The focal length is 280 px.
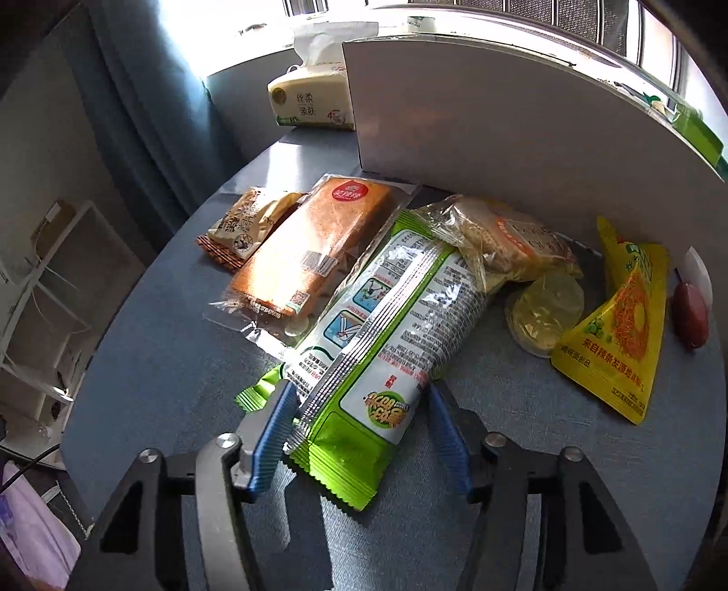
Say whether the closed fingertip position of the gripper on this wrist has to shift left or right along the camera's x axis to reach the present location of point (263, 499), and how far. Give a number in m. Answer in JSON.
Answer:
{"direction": "left", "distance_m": 0.046}

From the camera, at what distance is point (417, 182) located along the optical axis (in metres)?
0.202

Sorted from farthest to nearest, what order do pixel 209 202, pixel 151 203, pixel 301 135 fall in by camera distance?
pixel 151 203 > pixel 301 135 > pixel 209 202

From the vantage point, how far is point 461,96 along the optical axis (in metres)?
0.124

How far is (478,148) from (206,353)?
0.709 feet

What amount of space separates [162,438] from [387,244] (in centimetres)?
17.5

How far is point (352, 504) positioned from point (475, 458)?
59 millimetres

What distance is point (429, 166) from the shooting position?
18.3 cm

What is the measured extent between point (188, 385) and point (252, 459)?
0.333 ft

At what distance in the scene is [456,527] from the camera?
9.1 cm

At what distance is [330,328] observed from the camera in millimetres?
130

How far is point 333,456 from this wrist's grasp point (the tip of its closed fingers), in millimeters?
35

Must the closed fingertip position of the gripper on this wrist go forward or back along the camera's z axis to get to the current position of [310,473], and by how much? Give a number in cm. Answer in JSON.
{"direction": "back", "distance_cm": 2.5}

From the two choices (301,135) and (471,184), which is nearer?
(471,184)

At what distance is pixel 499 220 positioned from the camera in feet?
0.482

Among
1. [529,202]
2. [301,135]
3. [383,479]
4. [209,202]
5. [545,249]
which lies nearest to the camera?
[383,479]

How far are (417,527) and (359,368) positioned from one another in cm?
7.8

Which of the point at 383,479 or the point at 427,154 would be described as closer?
the point at 383,479

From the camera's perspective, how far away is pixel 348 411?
10.9 centimetres

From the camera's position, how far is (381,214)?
0.556ft

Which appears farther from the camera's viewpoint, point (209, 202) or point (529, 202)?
point (209, 202)

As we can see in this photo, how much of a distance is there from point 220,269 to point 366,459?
0.160m

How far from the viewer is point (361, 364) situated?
0.117 metres

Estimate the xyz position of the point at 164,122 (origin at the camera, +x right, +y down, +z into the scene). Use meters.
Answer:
(-0.356, -0.350, 0.325)

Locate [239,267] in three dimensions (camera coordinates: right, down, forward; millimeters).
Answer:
(-82, -32, 177)

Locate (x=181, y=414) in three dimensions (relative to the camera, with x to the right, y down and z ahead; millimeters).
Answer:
(-103, 58, 131)

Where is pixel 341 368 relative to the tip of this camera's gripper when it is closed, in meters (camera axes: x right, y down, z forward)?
(-0.009, -0.013, -0.011)
